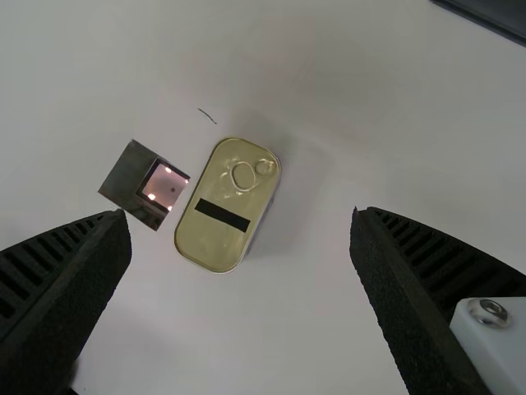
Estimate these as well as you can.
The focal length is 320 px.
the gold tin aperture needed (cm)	5.5
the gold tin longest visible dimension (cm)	10.0
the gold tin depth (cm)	24.7
